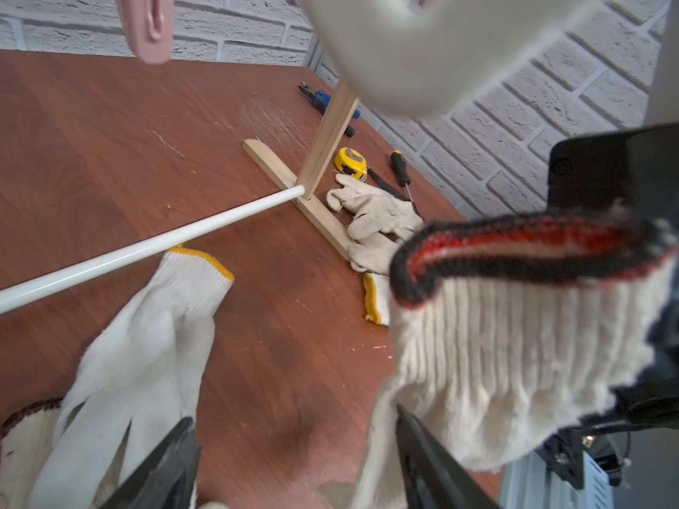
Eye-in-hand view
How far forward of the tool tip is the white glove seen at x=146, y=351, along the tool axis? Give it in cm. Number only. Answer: 9.1
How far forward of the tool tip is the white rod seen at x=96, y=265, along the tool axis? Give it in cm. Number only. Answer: 13.7
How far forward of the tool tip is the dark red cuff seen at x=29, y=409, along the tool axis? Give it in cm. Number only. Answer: 5.2
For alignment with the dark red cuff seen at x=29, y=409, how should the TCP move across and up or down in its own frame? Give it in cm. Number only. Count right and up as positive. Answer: (-16.0, -6.1)
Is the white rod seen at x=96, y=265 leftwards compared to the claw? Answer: yes
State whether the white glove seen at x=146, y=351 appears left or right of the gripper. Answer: left
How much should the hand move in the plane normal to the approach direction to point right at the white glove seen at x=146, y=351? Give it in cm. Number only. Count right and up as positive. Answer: (-10.8, -5.5)
